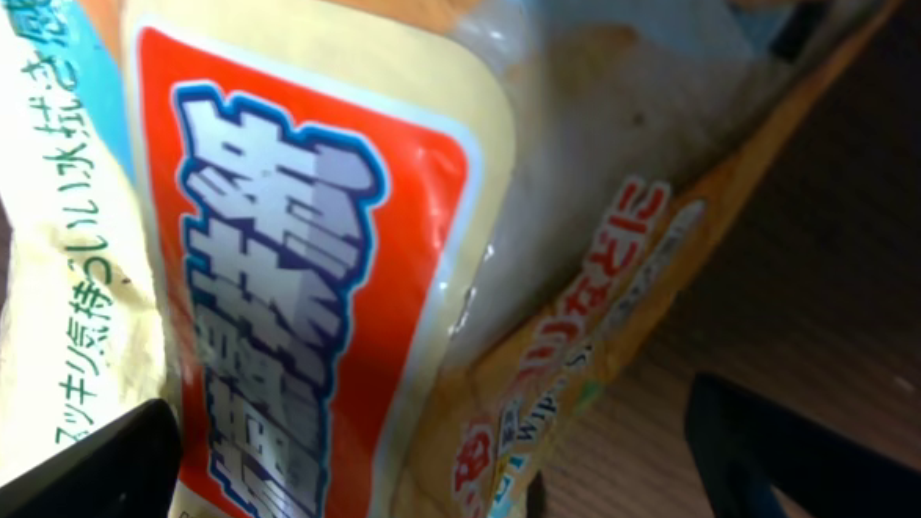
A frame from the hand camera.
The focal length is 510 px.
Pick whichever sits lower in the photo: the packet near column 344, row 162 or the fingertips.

The fingertips.

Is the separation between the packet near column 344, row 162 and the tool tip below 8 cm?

Yep.

